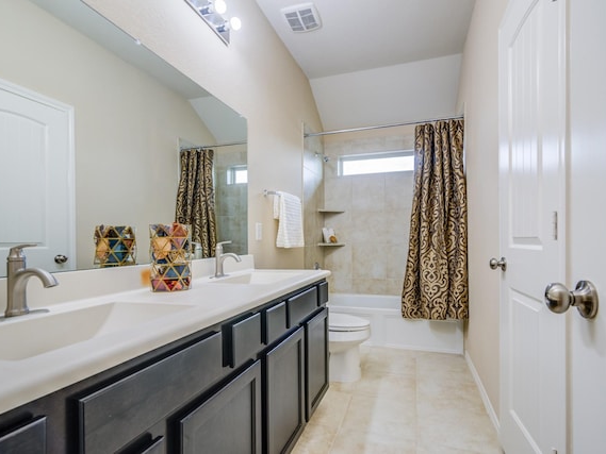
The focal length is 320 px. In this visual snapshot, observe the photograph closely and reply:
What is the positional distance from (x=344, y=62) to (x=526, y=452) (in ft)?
9.64

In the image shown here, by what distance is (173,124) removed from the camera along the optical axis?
147 cm

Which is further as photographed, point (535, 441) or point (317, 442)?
point (317, 442)

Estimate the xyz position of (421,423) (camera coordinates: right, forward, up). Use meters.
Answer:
(0.64, 1.71, -1.06)

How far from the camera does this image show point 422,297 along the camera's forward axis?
2807 mm

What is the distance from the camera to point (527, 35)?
3.53 ft

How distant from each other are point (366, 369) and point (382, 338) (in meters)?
0.59

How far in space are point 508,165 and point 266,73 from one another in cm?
176

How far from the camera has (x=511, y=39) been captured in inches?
48.6

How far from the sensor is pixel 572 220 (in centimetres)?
78

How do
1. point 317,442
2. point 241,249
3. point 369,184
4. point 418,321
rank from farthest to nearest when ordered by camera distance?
1. point 369,184
2. point 418,321
3. point 241,249
4. point 317,442

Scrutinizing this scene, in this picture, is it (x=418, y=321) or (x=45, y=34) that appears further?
(x=418, y=321)

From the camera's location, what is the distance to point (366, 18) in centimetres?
235

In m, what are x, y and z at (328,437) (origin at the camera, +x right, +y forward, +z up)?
(0.13, 1.61, -1.06)

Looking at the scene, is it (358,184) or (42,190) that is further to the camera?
(358,184)

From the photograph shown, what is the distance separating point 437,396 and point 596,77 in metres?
1.95

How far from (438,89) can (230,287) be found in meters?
2.89

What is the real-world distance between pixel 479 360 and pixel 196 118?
224cm

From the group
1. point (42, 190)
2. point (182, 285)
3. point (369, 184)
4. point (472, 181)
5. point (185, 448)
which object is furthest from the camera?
point (369, 184)

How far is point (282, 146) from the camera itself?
257 centimetres

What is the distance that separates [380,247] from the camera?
3564mm

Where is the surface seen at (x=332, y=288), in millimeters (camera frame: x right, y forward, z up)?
(346, 3681, -711)

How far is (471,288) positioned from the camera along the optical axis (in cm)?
250
